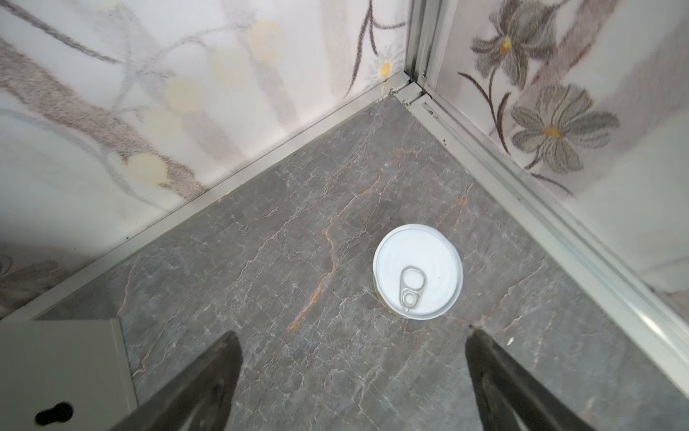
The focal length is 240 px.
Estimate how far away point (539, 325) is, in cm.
24.1
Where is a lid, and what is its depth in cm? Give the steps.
Location: (415, 250)
Edges: (375, 279), (461, 263)
Apparent size = sqrt((461 - 375)**2 + (279 - 263)**2) = 87 px
Real size ~ 7.5 cm
Distance = focal length * real size / apparent size = 240 * 7.5 / 87 = 20.7 cm
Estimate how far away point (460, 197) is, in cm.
29.5
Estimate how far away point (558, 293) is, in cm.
25.0
